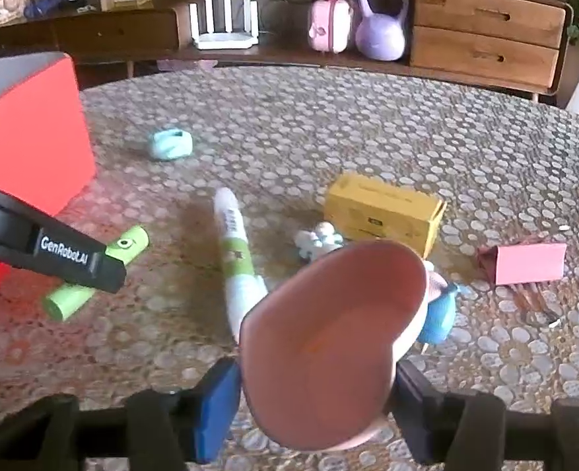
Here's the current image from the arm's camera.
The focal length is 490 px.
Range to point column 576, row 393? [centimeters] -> about 21.7 centimeters
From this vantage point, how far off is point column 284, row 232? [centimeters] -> about 32.9 centimeters
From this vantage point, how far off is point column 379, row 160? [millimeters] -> about 405 millimeters
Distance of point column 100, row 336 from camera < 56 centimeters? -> yes
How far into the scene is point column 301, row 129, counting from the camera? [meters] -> about 0.455 meters
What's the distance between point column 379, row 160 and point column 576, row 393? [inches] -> about 9.8 inches
